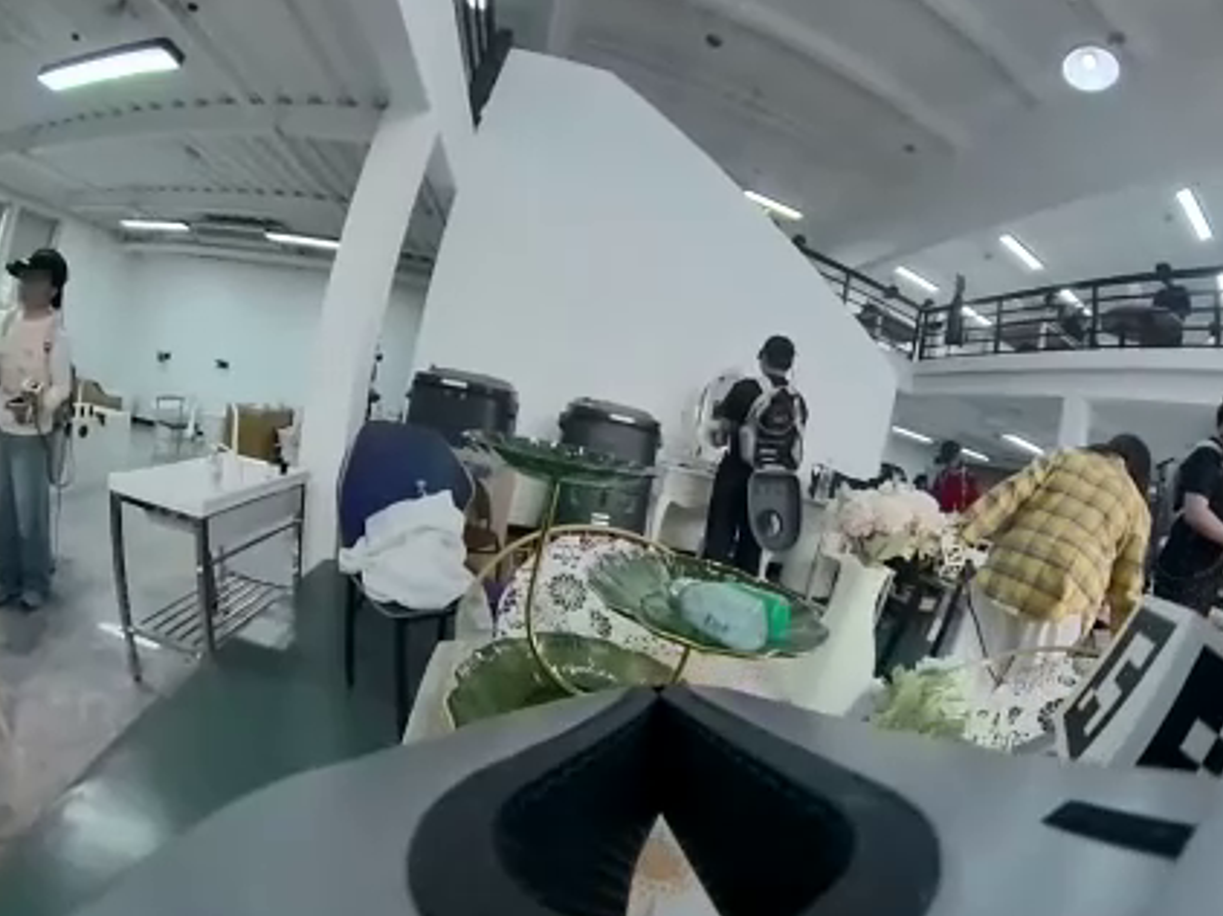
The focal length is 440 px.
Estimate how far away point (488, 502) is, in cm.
188.5
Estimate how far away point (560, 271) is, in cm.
275.6
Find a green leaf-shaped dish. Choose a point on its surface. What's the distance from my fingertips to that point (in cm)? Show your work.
Where the fingertips would meet: at (678, 680), depth ~ 11.0 cm
Green leaf-shaped dish: at (636, 581), depth ~ 38.1 cm
Ahead = object depth - fingertip depth = 38.1 - 11.0 = 27.1 cm
Right of the fingertips ~ -1.9 cm
Down from the fingertips ~ 3.7 cm
Total distance = sqrt(ahead**2 + right**2 + down**2) = sqrt(27.1**2 + (-1.9)**2 + 3.7**2) = 27.4 cm
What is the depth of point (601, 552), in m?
0.891
